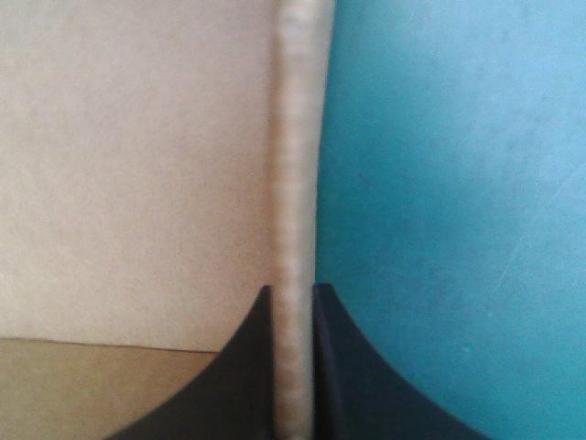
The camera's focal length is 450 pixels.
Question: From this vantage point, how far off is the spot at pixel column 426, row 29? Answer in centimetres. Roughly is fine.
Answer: 14cm.

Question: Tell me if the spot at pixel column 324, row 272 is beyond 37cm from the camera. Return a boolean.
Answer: False

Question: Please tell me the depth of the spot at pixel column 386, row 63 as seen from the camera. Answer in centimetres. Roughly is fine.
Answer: 14cm.

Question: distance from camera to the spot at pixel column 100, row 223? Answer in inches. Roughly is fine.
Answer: 6in.

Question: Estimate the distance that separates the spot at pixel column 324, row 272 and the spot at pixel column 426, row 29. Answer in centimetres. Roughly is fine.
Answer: 9cm.

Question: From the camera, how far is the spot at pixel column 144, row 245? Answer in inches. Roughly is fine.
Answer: 6in.

